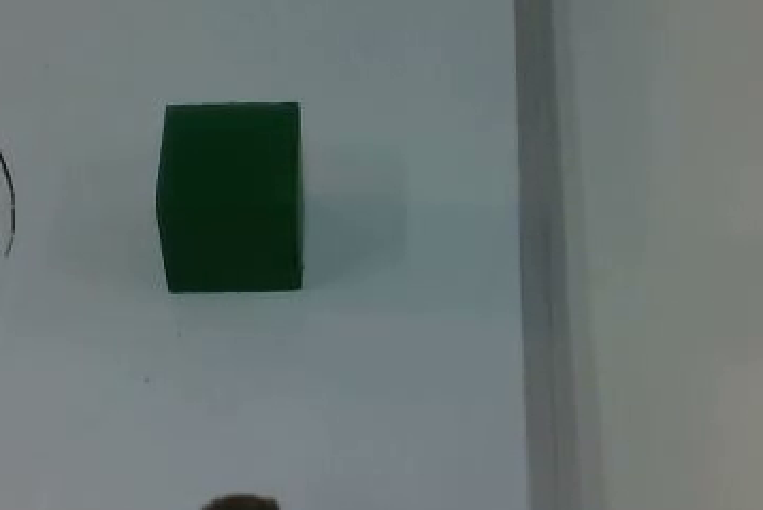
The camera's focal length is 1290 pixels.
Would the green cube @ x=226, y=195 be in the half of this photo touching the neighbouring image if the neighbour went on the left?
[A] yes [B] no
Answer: [A] yes
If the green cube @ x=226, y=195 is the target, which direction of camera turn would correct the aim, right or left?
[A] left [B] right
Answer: [A] left
